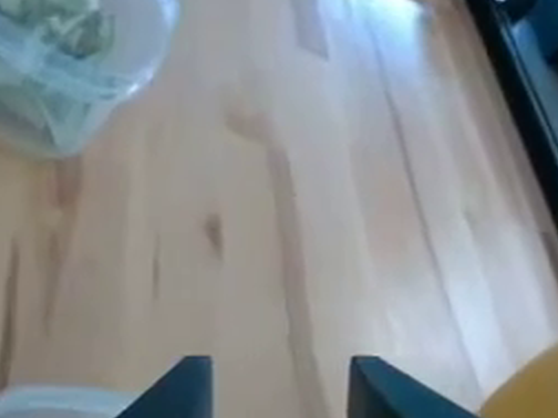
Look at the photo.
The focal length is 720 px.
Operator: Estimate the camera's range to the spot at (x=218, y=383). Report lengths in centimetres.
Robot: Approximately 26.5 cm
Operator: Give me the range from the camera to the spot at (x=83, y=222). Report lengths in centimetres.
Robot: Approximately 27.3 cm
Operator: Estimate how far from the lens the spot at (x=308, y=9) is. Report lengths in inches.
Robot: Approximately 18.9 in
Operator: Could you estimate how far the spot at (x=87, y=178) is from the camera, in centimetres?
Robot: Approximately 28.6 cm
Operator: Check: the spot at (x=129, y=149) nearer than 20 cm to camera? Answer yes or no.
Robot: No
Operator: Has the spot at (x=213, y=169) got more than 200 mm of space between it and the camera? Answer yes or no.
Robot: Yes
